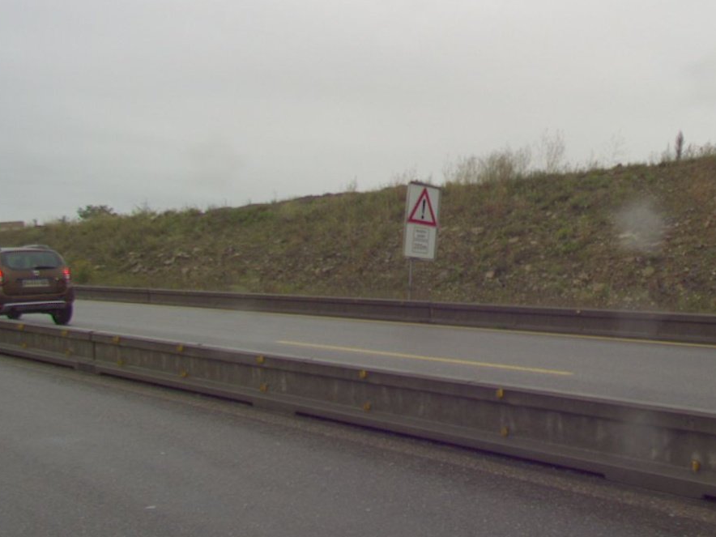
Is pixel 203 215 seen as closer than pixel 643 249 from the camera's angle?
No

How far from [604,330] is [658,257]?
891cm

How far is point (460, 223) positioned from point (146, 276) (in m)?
18.0

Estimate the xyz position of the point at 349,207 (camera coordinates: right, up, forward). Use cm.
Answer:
(-29, 271, 3764)

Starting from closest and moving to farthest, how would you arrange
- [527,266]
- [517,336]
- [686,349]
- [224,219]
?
[686,349] → [517,336] → [527,266] → [224,219]

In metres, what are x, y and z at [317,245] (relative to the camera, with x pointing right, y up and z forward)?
(-1.60, 0.97, 34.54)

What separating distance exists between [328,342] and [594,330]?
4622 mm

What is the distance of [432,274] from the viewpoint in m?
26.7

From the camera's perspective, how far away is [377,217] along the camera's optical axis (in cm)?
3464

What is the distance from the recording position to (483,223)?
94.5 ft

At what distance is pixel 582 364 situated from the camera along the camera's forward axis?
33.3 ft

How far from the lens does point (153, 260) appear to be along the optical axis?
1683 inches

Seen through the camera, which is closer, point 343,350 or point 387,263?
point 343,350

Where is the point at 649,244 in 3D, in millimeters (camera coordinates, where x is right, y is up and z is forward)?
(8458, 663, 22490)

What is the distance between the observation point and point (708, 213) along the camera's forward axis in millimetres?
22545

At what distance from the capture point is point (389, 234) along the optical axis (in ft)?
105

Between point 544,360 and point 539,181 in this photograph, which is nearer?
point 544,360

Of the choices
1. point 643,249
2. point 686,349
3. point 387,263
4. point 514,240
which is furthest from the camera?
point 387,263

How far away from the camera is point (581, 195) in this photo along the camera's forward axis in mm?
27651

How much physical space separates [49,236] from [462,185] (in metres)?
33.9

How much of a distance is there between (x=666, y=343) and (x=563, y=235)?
1271 cm

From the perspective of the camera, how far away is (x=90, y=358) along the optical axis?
1100cm

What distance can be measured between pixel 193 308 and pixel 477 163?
14030mm
